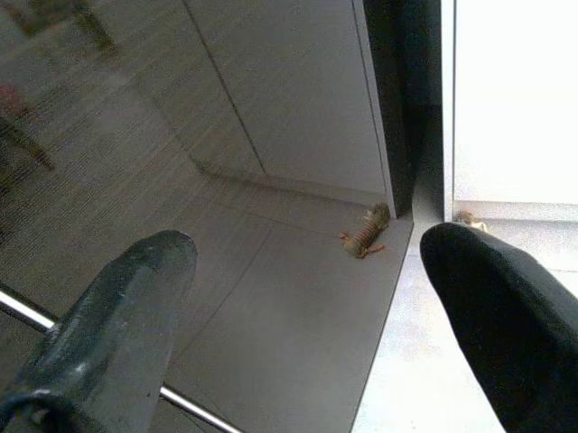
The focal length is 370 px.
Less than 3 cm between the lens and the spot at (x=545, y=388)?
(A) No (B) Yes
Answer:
(A)
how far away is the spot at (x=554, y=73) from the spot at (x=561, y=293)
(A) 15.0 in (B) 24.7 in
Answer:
(B)
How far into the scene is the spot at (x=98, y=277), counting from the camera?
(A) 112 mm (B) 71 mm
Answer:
(B)
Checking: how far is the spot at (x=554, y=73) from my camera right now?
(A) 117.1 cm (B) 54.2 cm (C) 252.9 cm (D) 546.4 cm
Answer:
(B)
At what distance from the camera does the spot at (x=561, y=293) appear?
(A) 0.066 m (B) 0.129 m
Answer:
(A)
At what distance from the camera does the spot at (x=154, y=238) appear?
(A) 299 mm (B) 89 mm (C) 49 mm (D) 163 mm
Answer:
(B)
